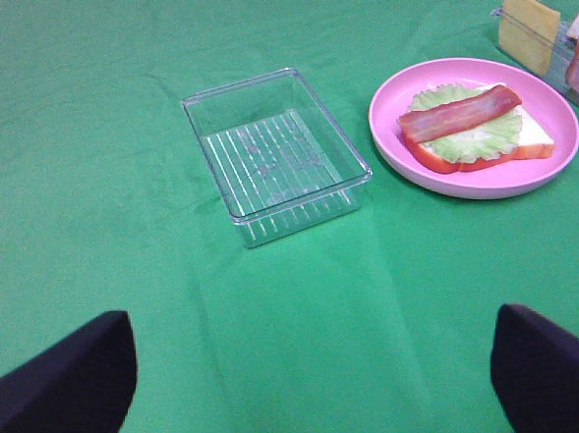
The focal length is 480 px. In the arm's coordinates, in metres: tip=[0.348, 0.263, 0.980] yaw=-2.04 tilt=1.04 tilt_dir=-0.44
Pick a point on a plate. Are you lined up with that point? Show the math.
Plate: pixel (516, 177)
Spot straight below the gripper: below the image
Offset right in the image ≈ 0.195 m
Offset up in the image ≈ 0.278 m
Image right, in the arm's axes = (cos(yaw), sin(yaw)) = (cos(-2.04), sin(-2.04)) = (-0.452, -0.892)
Image up, in the arm's axes = (-sin(yaw), cos(yaw)) = (0.892, -0.452)
Move = offset right * image right + offset up * image up = 0.195 * (-0.452, -0.892) + 0.278 * (0.892, -0.452) = (0.160, -0.300) m
Target = tip + move = (0.348, 0.263) + (0.160, -0.300) = (0.508, -0.037) m
Distance to move = sqrt(0.160^2 + (-0.300)^2) = 0.340 m
Lined up (within 0.02 m)? 0.340 >= 0.02, so no
